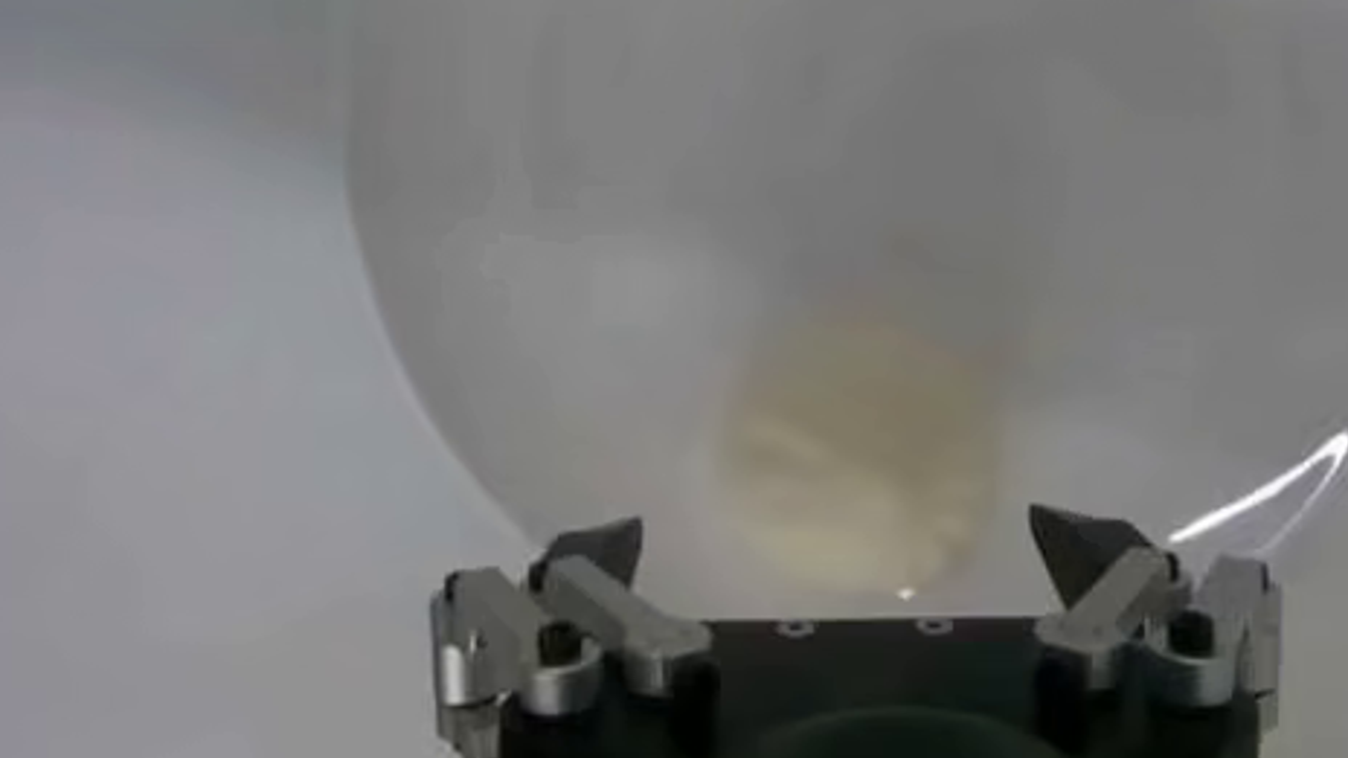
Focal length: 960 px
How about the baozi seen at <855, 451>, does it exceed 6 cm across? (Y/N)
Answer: Y
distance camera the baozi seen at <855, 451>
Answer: 28.4 cm
